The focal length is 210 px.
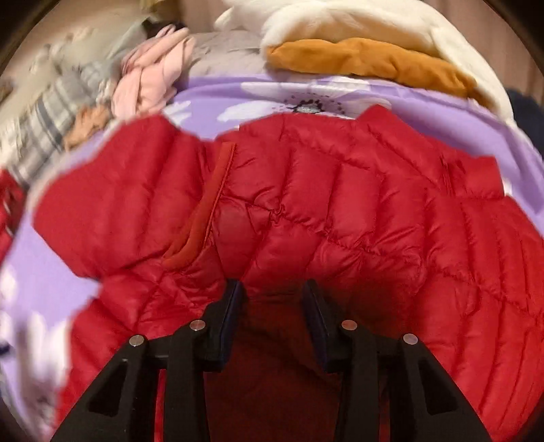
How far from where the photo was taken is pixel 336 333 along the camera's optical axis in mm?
74

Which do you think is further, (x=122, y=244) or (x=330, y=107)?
(x=330, y=107)

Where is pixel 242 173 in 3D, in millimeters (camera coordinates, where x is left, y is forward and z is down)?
(20, 151, -45)

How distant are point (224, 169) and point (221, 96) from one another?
0.29 m

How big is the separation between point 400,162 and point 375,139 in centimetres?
3.5

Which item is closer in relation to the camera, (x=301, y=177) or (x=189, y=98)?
(x=301, y=177)

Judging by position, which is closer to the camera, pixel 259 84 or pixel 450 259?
pixel 450 259

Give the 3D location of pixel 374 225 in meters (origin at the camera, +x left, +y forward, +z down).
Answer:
(-0.072, 0.134, -0.006)

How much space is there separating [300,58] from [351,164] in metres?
0.18

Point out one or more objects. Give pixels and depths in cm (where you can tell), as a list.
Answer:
- orange garment [367,61]
- jacket [340,203]: 14.3 cm

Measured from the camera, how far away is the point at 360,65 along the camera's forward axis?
0.19 meters

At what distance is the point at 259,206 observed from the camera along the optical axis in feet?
0.47

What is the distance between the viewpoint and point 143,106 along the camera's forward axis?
31.1cm

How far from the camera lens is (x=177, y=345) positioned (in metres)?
0.06

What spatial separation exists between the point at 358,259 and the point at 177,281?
0.391 feet

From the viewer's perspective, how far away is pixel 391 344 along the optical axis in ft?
0.22

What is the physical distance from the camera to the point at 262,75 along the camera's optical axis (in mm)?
287

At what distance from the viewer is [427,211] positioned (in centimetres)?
13.8
